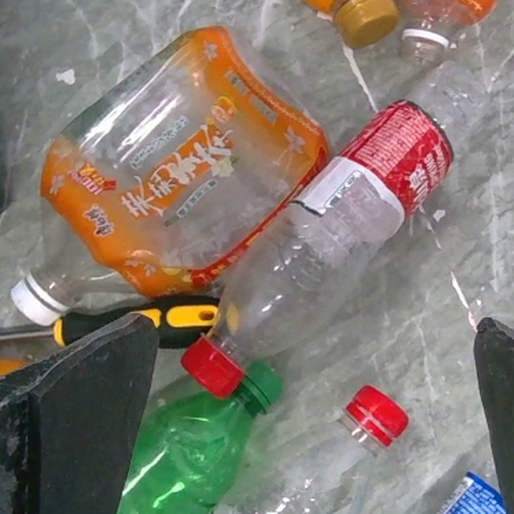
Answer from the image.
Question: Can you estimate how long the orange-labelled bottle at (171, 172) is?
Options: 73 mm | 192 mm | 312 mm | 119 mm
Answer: 192 mm

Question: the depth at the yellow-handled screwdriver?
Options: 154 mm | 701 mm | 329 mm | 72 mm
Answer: 329 mm

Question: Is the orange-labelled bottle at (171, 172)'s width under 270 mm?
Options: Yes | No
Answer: Yes

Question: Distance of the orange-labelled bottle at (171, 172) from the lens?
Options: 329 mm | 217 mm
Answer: 329 mm

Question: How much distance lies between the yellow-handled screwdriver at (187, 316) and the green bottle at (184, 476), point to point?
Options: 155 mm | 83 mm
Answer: 83 mm

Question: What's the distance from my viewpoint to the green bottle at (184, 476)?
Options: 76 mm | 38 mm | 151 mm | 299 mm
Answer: 299 mm

